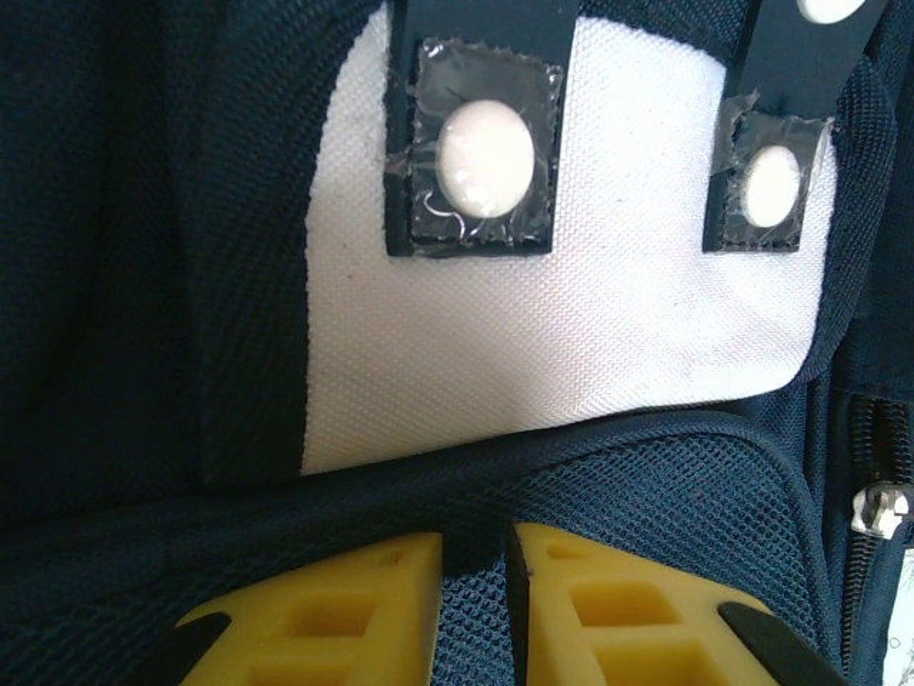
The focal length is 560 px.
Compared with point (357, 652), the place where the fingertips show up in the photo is higher.
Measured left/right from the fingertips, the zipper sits 9.3 cm to the right.
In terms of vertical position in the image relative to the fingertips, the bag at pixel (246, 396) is further up.
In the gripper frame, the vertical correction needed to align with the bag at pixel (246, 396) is 4.0 cm up.
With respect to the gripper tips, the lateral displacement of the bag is 2.5 cm to the left.
